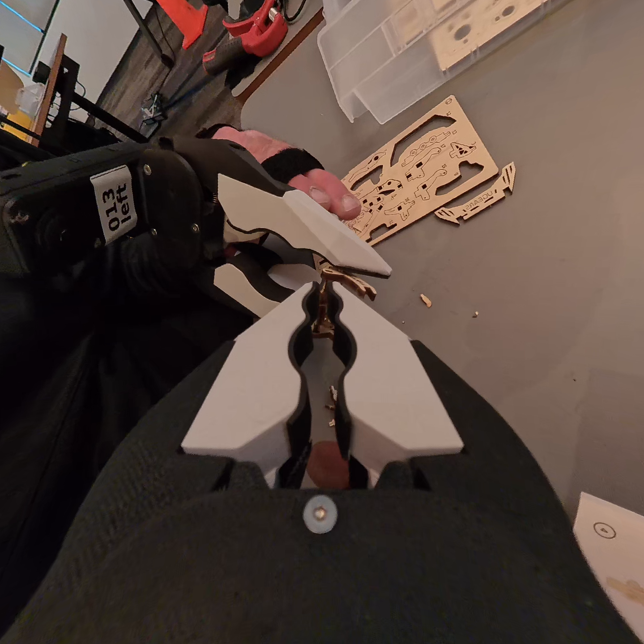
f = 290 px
- How far away does the spot at column 164, row 114 sit from the point where this was shot? Roughly is fine. Write numbers in words.
- Two hundred sixty-eight centimetres.
- What's the camera's distance to the spot at column 188, row 166? Roughly is fine. Write numbers in words.
- Fifteen centimetres.
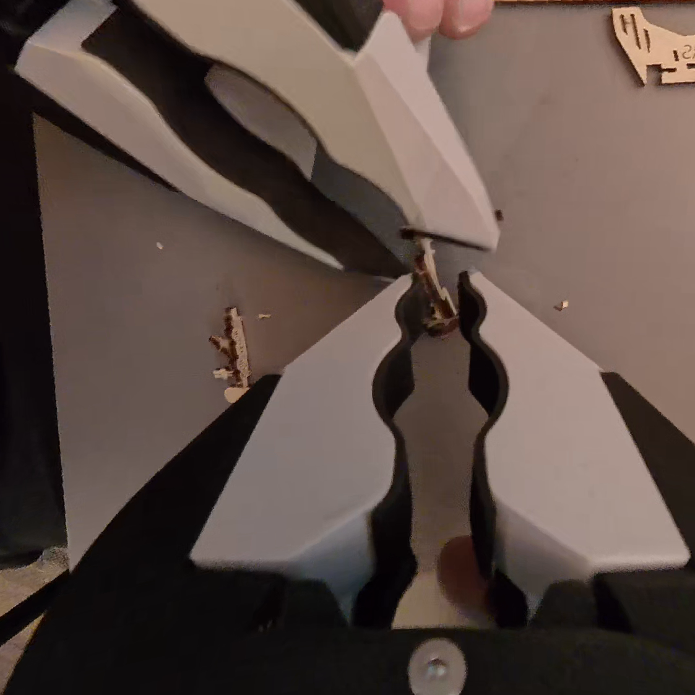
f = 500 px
- How far away does the spot at column 288, row 227 sit from the point where this was shot? Roughly is fine. Write numbers in words.
- Fourteen centimetres.
- What's the camera's distance to the spot at column 51, row 18? Roughly is fine. Write numbers in words.
- Eleven centimetres.
